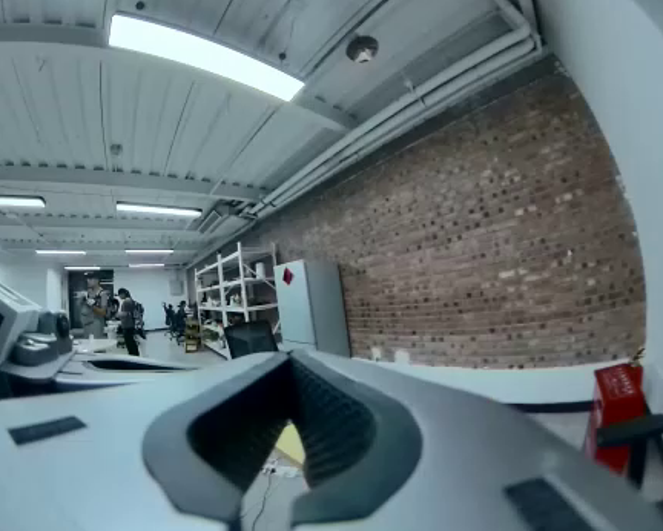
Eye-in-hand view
point x=172, y=220 distance to camera: 3.62 meters.
farther target (point x=214, y=143, point x=164, y=289): Point x=164, y=289.
point x=155, y=178 depth from viewpoint: 2.18 meters.
point x=476, y=284 observed depth: 1.71 meters.
point x=387, y=280 z-depth: 2.26 meters.
sensor-to-point x=160, y=200 distance: 2.88 meters.
